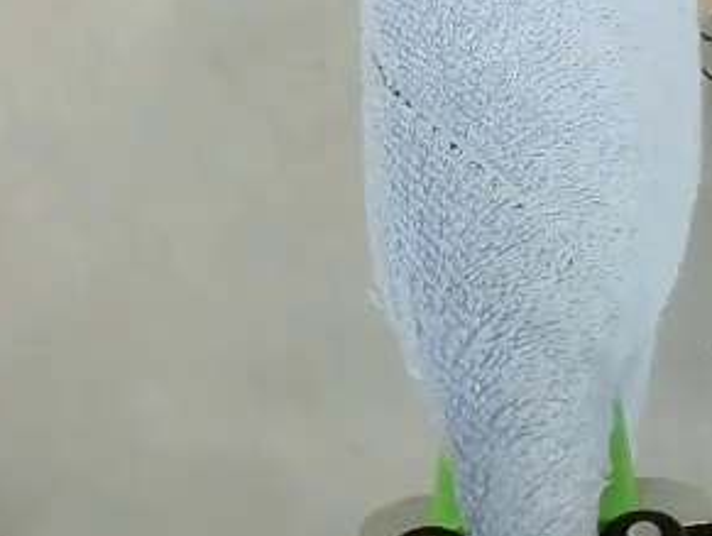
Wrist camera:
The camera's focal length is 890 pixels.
Question: Between the blue towel at pixel [517, 135] and the spot at [231, 116], what's the distance (inches)?
Answer: Roughly 59.9 inches.

Question: I wonder if the spot at [493, 150] is further away from the camera than the spot at [238, 383]. (Y/N)
Answer: N

Question: Depth estimate for the blue towel at pixel [517, 135], please. Use inches.
Answer: It's roughly 5.3 inches from the lens.

Question: Work out how far the spot at [603, 282] is from the camera's viewpoint. Use inches.
Answer: Around 5.2 inches.

